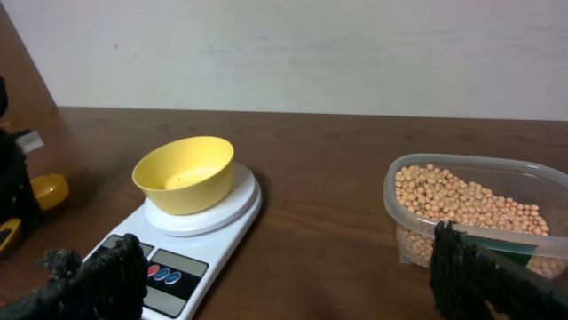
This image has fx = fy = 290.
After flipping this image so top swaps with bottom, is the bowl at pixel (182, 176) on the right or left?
left
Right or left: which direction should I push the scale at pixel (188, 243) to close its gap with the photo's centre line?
right
